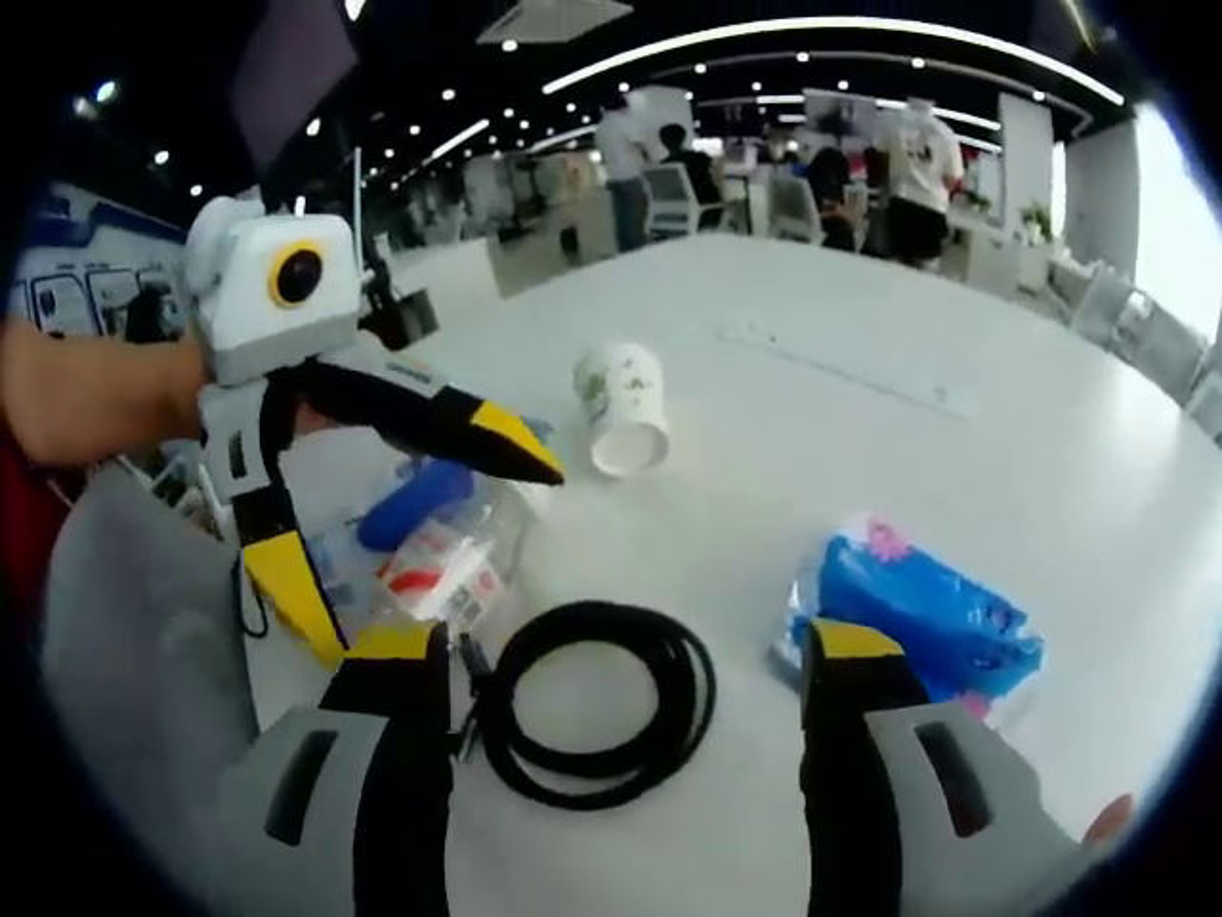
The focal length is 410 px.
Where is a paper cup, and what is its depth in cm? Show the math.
Pixel: (617, 377)
Edge pixels: (614, 343), (628, 475)
Apparent span = √((628 − 614)² + (475 − 343)²) = 133 px
Physical span ≈ 9.8 cm
Distance = focal length × physical span / apparent span = 410 × 9.8 / 133 = 30.2 cm
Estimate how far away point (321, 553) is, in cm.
23.4
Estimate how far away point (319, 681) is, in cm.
17.3
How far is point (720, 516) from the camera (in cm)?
24.6
